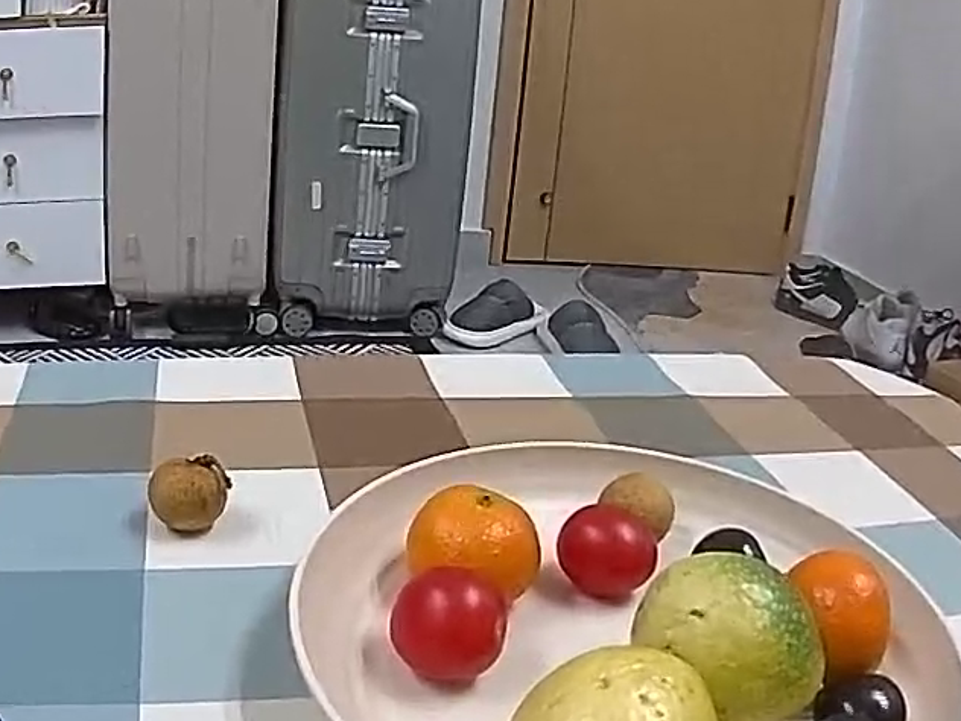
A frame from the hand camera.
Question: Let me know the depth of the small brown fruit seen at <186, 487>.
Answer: Depth: 30.7 cm.

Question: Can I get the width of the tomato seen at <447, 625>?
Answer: Around 3.1 cm across.

